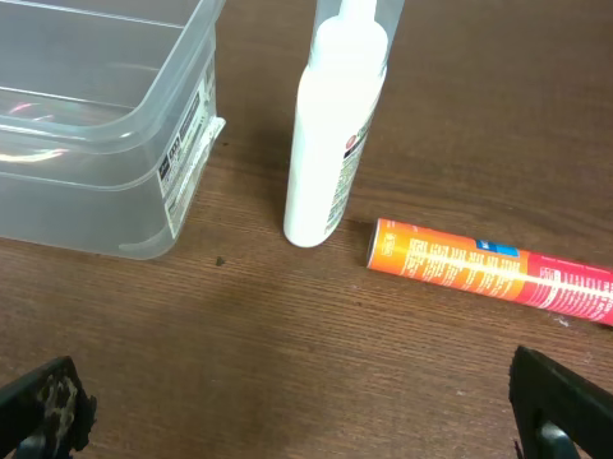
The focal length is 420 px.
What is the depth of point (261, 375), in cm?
19.3
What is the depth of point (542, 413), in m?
0.076
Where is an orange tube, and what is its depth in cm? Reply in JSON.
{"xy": [512, 277], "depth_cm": 19.8}
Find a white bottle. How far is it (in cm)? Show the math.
Position in the image: (335, 128)
Edges: (295, 111), (368, 127)
Span in the image = √((368 − 295)² + (127 − 111)²) = 75 px
True span ≈ 3.0 cm
Distance = focal length × true span / span in the image = 420 × 3.0 / 75 = 16.8 cm
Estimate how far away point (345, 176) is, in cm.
18.7
